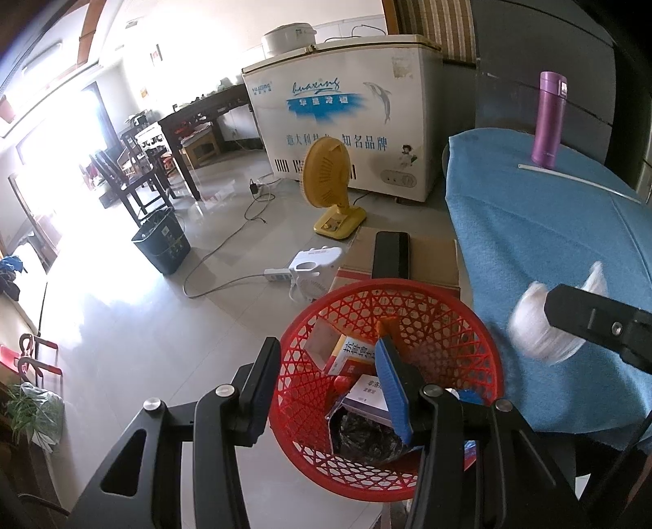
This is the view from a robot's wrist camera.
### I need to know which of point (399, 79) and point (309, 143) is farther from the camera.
That would be point (309, 143).

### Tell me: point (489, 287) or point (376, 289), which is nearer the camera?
Pretty sure it's point (489, 287).

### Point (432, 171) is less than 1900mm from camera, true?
yes

